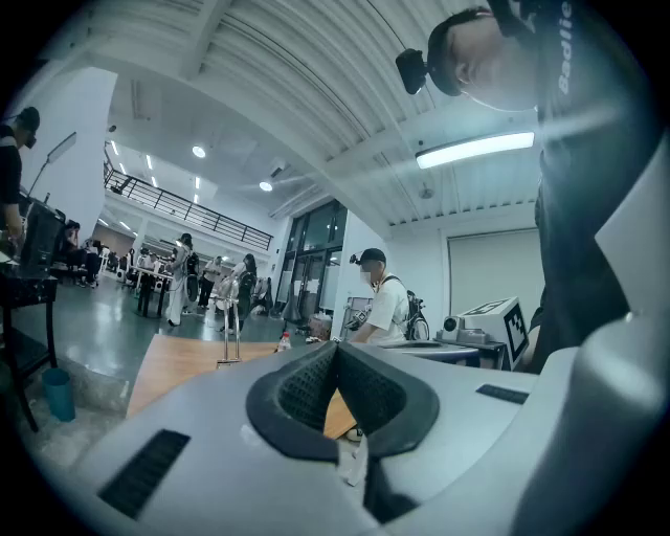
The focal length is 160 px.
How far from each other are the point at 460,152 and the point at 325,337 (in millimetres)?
3861

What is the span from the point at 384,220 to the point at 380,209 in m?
0.35

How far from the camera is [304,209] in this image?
5993 mm

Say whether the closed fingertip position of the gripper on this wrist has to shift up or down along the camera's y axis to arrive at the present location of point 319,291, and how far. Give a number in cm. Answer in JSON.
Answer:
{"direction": "down", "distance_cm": 69.2}

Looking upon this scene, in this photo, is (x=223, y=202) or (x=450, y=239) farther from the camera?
(x=223, y=202)

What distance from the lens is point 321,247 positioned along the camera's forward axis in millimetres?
4961

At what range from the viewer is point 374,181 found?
2.06 metres

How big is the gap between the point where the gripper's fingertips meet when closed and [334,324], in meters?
3.66

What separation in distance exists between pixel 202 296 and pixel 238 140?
4.56 meters

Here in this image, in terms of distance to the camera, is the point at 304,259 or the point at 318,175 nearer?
the point at 318,175

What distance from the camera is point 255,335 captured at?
9.082 ft

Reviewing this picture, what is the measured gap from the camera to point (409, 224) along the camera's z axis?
2.89m

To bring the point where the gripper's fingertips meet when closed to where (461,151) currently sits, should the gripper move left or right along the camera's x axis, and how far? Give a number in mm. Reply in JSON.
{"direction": "right", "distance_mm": 1149}

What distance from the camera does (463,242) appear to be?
2.37 metres

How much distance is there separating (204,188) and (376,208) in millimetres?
6477

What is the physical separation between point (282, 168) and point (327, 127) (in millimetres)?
3642

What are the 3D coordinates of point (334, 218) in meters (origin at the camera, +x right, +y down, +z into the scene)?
(-0.018, -1.586, 5.105)

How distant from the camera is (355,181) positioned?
2112 mm

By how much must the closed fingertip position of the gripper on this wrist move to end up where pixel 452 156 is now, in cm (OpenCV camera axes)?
(110.8, -109.4, 100.1)

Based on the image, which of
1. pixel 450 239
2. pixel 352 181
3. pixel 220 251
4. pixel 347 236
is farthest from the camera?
pixel 220 251

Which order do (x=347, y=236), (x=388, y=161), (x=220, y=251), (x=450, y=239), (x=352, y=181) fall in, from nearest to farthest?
1. (x=388, y=161)
2. (x=352, y=181)
3. (x=450, y=239)
4. (x=347, y=236)
5. (x=220, y=251)

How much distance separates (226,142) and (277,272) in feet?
15.75

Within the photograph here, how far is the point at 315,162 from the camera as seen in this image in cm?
169.5

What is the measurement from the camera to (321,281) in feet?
15.17

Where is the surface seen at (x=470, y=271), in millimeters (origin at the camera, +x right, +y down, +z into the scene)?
(2296, 97, 2198)

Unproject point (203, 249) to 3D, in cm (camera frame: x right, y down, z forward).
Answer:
(-465.9, -58.0, 465.2)
